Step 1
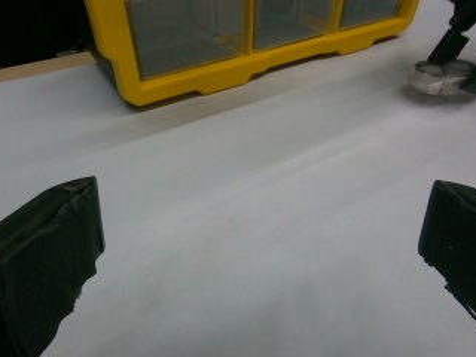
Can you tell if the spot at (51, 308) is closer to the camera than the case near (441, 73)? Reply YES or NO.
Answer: YES.
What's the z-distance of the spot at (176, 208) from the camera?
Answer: 0.216 m.
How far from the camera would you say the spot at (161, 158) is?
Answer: 0.254 m.
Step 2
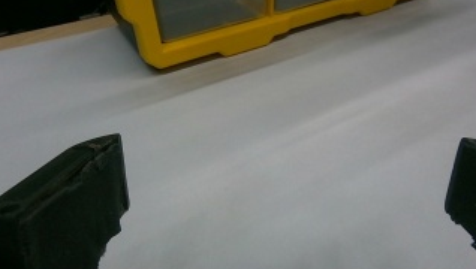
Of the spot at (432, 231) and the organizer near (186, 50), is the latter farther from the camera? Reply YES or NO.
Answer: YES.
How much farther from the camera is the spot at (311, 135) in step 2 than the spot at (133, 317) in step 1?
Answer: 0.077 m.
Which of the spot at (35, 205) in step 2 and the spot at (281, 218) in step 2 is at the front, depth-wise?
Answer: The spot at (35, 205) in step 2.
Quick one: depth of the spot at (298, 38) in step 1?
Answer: 0.366 m.
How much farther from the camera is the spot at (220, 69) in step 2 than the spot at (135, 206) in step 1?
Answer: 0.096 m.
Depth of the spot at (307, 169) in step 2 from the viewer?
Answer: 0.214 m.
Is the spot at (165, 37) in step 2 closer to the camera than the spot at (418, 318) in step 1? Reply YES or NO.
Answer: NO.
